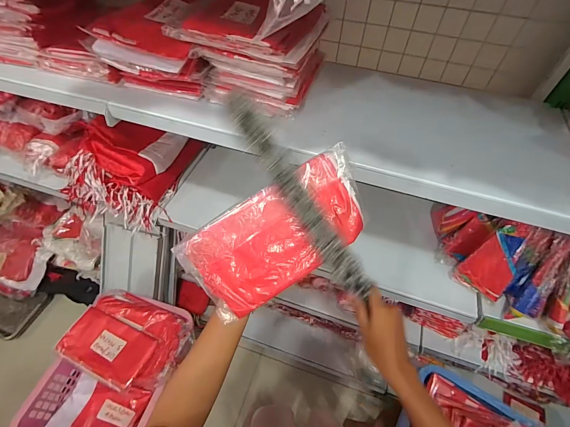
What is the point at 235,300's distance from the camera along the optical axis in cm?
42.8

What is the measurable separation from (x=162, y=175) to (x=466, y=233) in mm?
816

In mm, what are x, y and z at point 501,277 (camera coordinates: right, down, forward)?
(491, 146, 676)

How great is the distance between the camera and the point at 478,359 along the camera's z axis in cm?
93.2

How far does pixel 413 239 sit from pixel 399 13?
0.548 m

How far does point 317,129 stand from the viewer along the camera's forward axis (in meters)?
0.554

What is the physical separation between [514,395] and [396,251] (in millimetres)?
811

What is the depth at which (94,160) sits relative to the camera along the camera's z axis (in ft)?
2.686

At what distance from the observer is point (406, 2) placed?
0.614 metres

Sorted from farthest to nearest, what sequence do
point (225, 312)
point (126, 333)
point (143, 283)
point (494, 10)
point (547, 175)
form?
point (143, 283) → point (126, 333) → point (494, 10) → point (547, 175) → point (225, 312)

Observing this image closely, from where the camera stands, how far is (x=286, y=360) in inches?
51.46

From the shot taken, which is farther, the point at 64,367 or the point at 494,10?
the point at 64,367

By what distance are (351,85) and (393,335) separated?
519 mm

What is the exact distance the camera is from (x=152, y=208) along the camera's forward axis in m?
0.852

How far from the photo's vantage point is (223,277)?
0.420m

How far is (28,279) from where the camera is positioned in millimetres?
1302

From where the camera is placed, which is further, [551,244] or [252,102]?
[551,244]

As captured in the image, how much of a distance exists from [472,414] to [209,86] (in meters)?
0.895

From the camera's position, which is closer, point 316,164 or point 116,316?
point 316,164

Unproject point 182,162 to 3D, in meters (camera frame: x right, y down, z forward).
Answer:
(-0.320, -0.159, 0.928)

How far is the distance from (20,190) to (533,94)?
163.4cm

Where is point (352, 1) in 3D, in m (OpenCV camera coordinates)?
(0.146, -0.459, 0.643)

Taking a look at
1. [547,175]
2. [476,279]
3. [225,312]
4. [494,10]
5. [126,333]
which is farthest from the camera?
[126,333]
